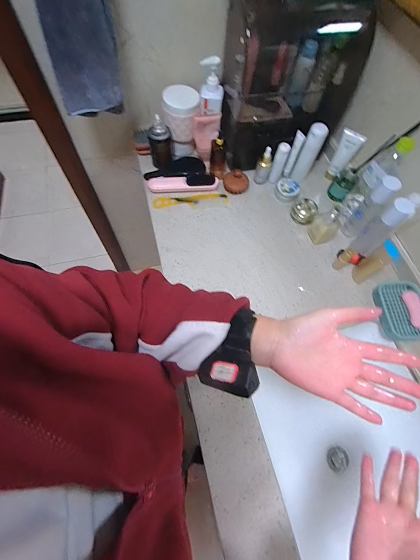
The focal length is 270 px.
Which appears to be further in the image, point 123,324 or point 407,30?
point 407,30

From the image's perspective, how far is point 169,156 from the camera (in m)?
0.830

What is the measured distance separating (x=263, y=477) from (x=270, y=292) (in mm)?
374

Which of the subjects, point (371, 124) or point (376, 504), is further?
point (371, 124)

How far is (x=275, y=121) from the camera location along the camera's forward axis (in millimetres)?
721

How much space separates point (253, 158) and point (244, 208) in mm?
160

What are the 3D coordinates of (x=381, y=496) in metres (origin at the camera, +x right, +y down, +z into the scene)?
(0.201, 0.254, 0.314)

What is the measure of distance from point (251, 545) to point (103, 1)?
3.360ft

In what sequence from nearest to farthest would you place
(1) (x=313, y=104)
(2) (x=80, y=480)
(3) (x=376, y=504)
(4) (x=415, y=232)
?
(2) (x=80, y=480) < (3) (x=376, y=504) < (4) (x=415, y=232) < (1) (x=313, y=104)

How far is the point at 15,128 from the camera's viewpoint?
7.101ft

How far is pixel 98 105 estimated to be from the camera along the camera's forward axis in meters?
0.623

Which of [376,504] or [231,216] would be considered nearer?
[376,504]

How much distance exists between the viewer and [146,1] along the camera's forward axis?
1.948ft

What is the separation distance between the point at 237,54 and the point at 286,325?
0.709 meters

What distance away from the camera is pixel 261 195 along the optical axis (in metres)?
0.789

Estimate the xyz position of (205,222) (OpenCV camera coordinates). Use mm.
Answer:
(-14, -160, 743)

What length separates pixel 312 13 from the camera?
581 mm

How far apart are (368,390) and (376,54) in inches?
31.37

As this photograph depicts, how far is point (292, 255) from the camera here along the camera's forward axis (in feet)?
2.333

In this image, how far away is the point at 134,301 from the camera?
0.325 meters

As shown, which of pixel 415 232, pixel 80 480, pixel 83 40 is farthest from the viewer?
pixel 415 232

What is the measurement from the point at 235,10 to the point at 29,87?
79.8 centimetres

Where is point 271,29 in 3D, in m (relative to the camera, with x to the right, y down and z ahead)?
(0.135, -0.548, 0.585)
